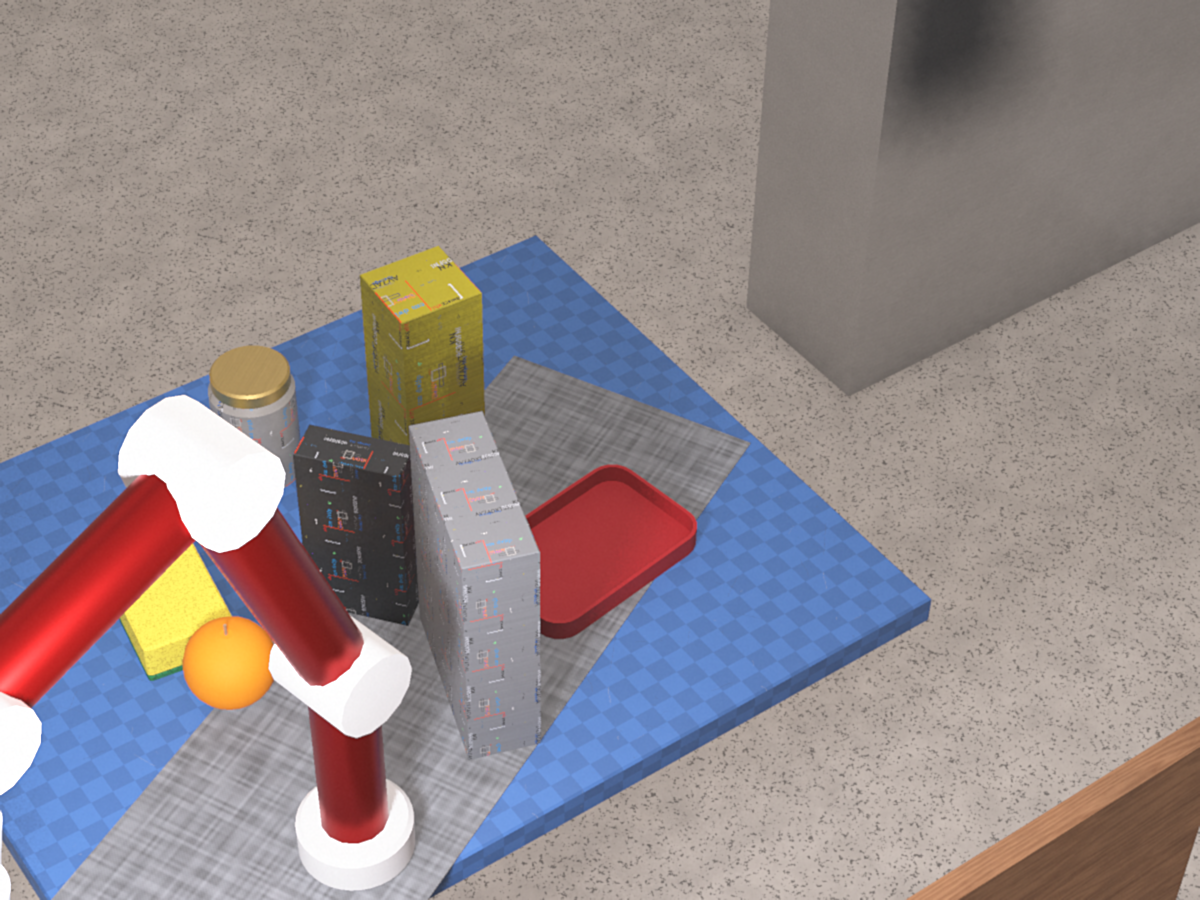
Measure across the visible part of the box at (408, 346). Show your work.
True span ~ 9.9 cm
Endpoints: (365, 349), (482, 341)
Span in pixels = sqrt((482 - 365)**2 + (349 - 341)**2) = 117 px
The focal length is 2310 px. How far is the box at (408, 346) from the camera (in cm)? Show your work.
Distance = focal length * true span / span in pixels = 2310 * 9.9 / 117 = 195.5 cm
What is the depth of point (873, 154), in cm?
291.8
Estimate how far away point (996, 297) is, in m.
3.273
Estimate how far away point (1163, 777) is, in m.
1.626
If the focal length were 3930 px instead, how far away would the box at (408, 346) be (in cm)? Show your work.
Distance = focal length * true span / span in pixels = 3930 * 9.9 / 117 = 332.5 cm
